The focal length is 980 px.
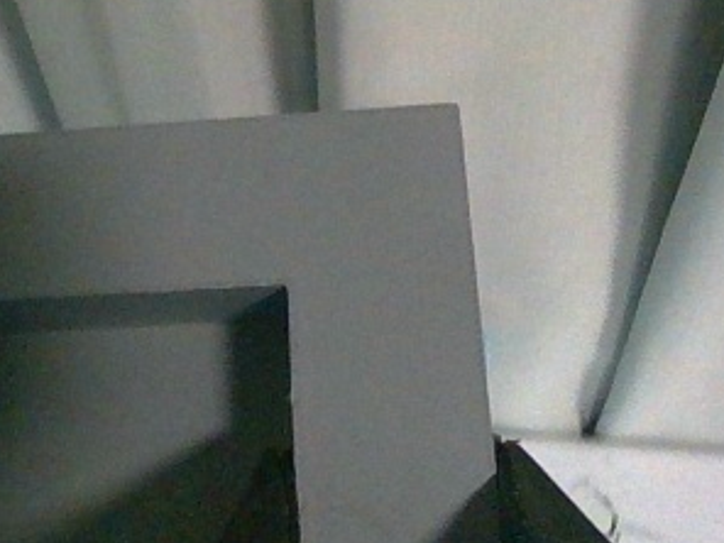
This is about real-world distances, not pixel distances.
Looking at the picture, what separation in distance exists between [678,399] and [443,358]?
32.2cm

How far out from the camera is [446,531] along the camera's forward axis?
91 mm

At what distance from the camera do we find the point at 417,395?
9.5cm

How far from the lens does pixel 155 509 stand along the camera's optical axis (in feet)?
0.347

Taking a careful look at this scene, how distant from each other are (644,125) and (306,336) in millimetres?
226

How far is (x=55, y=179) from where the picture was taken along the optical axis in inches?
3.98

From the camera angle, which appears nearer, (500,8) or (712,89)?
(500,8)

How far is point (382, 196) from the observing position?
101 millimetres

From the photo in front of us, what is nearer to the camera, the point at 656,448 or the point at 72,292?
the point at 72,292

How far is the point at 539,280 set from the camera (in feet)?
1.168

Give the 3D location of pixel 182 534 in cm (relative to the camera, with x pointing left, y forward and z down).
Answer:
(2.0, 10.5, 2.9)

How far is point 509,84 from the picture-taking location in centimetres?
28.4

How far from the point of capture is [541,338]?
1.256 feet

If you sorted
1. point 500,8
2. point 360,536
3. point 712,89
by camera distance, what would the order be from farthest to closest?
1. point 712,89
2. point 500,8
3. point 360,536

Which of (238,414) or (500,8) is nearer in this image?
(238,414)

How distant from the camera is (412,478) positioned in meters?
0.092

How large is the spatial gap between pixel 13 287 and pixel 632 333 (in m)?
0.313

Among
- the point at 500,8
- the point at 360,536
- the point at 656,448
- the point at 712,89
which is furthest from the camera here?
the point at 656,448

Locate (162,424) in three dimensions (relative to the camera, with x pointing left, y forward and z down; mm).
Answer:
(22, 108, 17)

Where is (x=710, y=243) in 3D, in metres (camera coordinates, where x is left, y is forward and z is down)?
(-0.108, 0.315, -0.009)

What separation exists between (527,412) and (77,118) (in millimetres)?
228

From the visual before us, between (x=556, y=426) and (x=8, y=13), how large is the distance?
283mm
